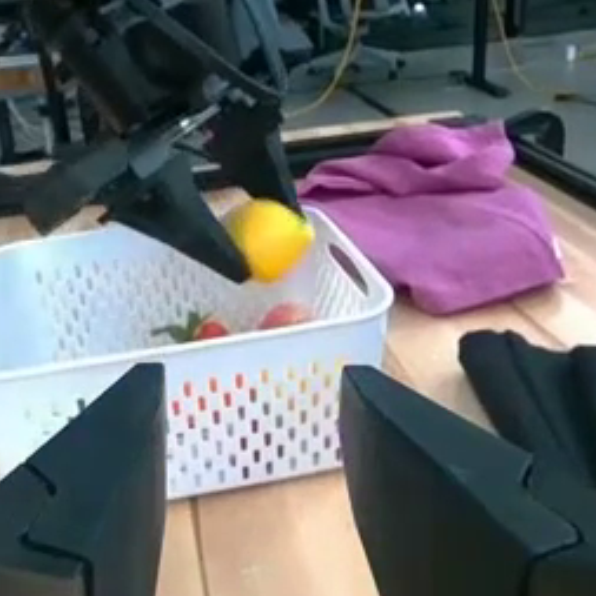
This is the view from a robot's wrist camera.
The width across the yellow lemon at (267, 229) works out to 4 centimeters.
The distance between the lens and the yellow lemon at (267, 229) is 39 centimeters.
